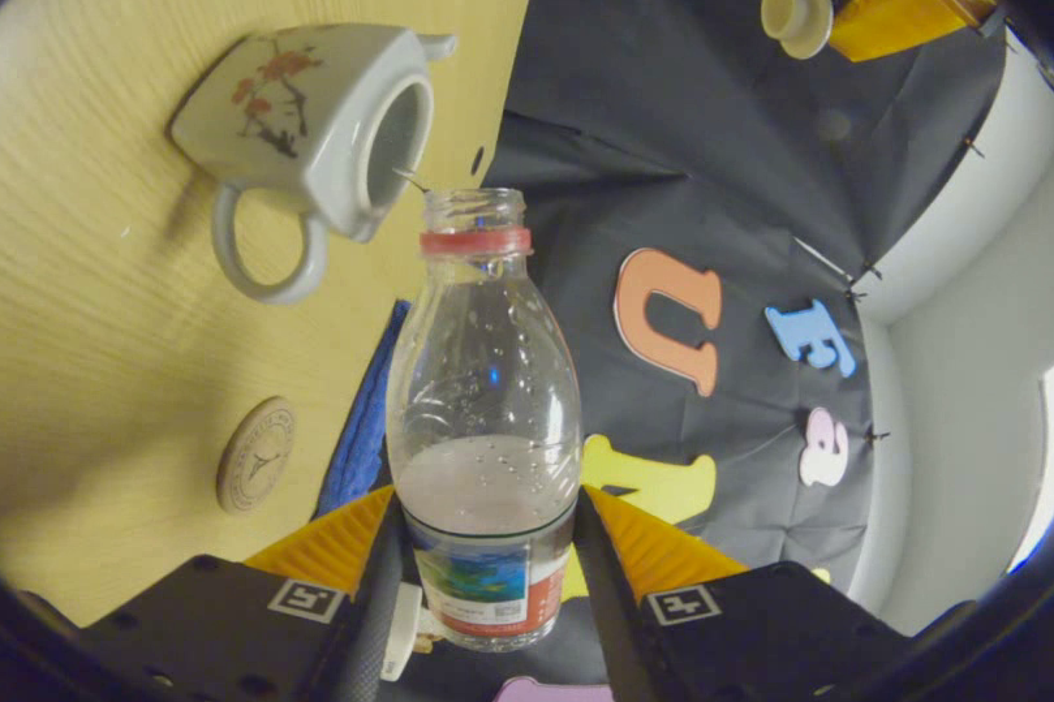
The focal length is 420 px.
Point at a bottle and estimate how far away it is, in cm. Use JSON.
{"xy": [481, 379], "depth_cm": 10.4}
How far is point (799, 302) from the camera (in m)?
1.149
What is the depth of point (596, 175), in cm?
112.4
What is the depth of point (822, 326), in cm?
114.7
